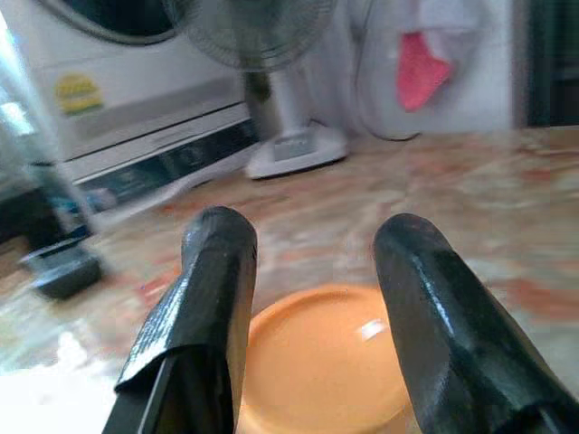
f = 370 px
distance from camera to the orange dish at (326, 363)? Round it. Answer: The orange dish at (326, 363) has a depth from the camera of 23 centimeters.
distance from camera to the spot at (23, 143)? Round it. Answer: The spot at (23, 143) has a depth from the camera of 96 centimeters.
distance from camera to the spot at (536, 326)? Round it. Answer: The spot at (536, 326) has a depth from the camera of 27 centimeters.
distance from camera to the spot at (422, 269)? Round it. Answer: The spot at (422, 269) has a depth from the camera of 7 centimeters.
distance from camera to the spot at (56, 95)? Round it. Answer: The spot at (56, 95) has a depth from the camera of 79 centimeters.
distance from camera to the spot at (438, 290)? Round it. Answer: The spot at (438, 290) has a depth from the camera of 7 centimeters.
